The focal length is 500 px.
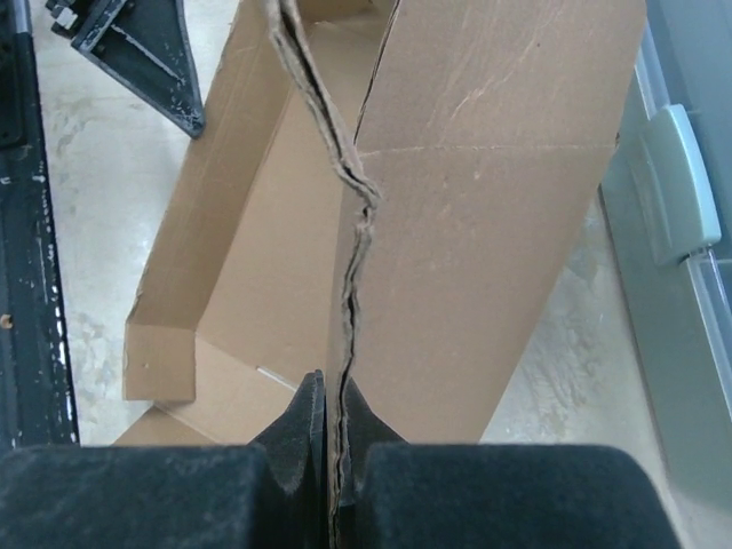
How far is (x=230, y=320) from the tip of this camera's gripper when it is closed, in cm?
27.4

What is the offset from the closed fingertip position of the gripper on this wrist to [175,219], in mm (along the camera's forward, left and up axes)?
(204, 127, 68)

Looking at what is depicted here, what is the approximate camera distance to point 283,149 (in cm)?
37.5

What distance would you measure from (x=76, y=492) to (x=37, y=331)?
452 mm

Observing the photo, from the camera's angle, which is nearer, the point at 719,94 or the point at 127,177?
the point at 719,94

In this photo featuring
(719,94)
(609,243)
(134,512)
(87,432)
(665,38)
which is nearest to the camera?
(134,512)

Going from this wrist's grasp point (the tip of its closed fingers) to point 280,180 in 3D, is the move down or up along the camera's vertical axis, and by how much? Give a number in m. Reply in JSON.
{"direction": "up", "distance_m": 0.100}

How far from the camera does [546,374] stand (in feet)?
1.30

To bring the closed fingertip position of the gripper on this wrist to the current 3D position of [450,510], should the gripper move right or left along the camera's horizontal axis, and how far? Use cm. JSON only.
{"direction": "right", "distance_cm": 1.6}

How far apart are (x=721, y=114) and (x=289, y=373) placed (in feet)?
1.08

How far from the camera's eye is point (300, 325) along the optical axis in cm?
39.5

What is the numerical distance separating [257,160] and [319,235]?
0.07 meters

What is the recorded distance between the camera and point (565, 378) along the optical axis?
0.40m

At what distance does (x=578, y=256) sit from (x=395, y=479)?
42.6 cm

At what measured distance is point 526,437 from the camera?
1.263 feet

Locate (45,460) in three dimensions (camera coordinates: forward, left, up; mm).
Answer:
(33, 22, -13)

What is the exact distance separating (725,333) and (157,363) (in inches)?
14.54

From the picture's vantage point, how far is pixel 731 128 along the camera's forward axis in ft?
0.95

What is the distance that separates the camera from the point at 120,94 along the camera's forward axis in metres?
0.47

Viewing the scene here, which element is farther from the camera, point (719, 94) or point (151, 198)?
point (151, 198)

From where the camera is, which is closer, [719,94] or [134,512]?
[134,512]

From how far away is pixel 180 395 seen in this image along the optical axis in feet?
1.23

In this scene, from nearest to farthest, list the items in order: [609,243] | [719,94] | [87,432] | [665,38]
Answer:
1. [719,94]
2. [665,38]
3. [87,432]
4. [609,243]

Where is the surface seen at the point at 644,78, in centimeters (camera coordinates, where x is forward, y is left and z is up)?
(34.6, -18.8, 13.2)

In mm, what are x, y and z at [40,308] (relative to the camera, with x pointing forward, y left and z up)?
(406, 279, -29)

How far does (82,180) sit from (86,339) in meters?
0.15

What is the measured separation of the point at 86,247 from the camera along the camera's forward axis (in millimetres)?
425
